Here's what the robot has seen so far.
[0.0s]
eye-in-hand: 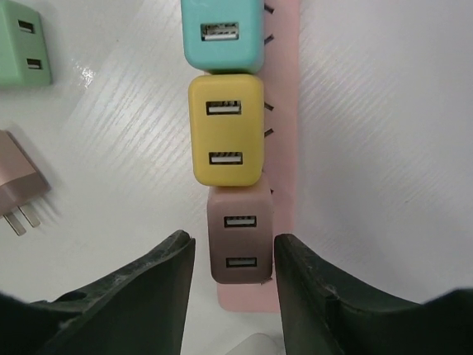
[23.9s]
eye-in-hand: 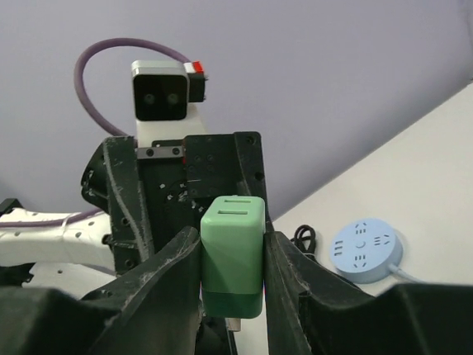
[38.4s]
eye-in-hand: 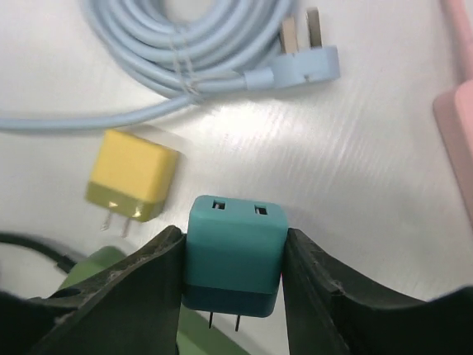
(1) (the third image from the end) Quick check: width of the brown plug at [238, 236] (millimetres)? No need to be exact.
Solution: 25mm
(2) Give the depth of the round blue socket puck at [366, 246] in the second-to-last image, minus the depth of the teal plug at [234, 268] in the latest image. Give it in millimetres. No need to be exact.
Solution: 372mm
